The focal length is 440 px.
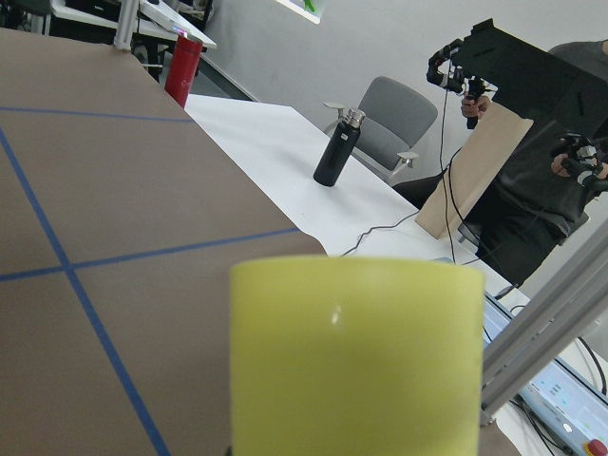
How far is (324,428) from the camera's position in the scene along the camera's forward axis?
11.2 centimetres

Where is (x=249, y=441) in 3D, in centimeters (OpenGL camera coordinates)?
(-1.6, -6.0, -12.3)

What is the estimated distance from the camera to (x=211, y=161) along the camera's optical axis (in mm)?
891

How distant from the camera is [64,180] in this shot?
25.86 inches

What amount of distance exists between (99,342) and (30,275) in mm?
120

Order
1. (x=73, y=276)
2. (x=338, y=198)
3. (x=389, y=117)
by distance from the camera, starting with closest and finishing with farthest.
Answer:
(x=73, y=276), (x=338, y=198), (x=389, y=117)

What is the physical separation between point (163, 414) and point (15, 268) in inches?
9.64

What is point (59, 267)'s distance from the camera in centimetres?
52.5

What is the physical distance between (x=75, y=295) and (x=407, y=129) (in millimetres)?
2217

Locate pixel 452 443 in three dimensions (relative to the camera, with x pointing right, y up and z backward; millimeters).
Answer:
(39, -57, -116)

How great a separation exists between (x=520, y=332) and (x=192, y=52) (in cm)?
99.2

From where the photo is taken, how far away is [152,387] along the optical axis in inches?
17.69

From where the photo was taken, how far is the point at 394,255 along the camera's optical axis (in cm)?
110.9

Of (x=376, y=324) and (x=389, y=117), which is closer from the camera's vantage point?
(x=376, y=324)

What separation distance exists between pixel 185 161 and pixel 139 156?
0.290 feet

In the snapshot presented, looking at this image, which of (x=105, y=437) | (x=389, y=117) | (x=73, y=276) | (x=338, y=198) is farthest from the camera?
(x=389, y=117)

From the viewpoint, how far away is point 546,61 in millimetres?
1057

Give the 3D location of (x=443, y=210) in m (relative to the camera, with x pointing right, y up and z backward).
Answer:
(0.399, 0.047, -1.271)

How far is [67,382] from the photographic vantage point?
41.9 centimetres

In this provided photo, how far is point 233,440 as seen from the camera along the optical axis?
5.17 inches

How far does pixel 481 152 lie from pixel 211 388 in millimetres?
985

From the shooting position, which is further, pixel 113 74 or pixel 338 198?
pixel 338 198

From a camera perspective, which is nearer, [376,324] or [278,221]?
[376,324]
